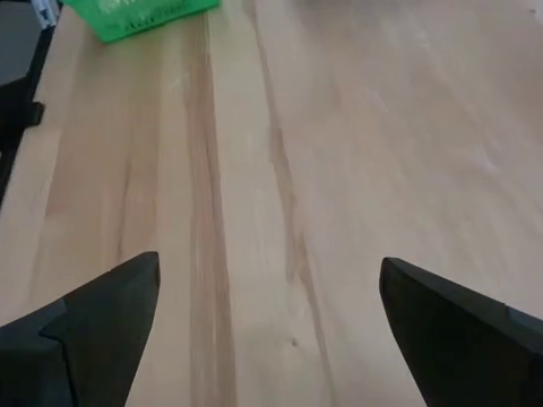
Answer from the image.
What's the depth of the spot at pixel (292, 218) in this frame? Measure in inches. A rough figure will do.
about 9in
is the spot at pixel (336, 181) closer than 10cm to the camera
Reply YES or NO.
NO
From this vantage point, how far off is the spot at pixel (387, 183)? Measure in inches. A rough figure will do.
about 9in
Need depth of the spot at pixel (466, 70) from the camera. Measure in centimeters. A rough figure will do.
about 26cm
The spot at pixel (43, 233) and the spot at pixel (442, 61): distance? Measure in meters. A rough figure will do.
about 0.31m
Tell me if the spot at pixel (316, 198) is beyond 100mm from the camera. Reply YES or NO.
YES
